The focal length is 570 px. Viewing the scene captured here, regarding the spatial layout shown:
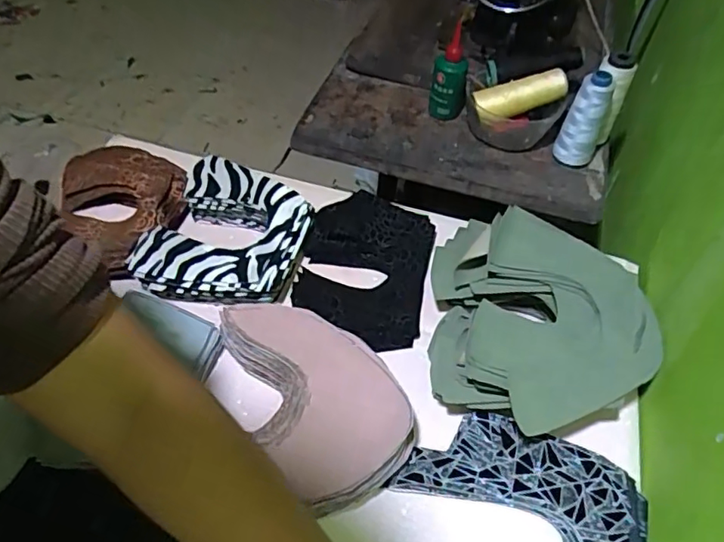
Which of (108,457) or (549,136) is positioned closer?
(108,457)

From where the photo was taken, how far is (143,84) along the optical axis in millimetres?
1911

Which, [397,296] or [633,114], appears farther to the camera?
[633,114]

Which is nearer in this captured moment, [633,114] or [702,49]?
[702,49]

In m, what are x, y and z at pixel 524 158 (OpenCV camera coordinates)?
(0.203, -0.141, 0.711)

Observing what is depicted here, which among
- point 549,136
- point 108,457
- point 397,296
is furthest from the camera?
point 549,136

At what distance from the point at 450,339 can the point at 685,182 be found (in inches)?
11.35

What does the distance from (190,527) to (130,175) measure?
1.345 feet

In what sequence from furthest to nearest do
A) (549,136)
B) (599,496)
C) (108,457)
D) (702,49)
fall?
(549,136)
(702,49)
(599,496)
(108,457)

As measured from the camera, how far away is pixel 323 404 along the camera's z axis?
444 millimetres

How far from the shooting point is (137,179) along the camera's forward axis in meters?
0.601

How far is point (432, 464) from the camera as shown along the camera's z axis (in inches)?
17.18

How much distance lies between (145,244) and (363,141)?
12.26 inches

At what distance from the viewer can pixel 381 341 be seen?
51.4 cm

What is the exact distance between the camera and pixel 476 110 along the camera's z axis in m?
0.691

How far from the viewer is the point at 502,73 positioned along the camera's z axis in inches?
27.50

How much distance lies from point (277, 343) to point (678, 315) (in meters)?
0.334

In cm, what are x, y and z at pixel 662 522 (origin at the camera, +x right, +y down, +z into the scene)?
(21.2, 17.8, 40.1)

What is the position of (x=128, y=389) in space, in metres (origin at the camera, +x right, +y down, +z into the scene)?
(-0.123, 0.062, 0.299)

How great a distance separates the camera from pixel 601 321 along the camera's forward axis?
473 mm

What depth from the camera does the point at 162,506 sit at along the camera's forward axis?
1.009 ft

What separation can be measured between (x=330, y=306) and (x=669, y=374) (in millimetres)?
294

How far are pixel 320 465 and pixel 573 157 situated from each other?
47.7 centimetres
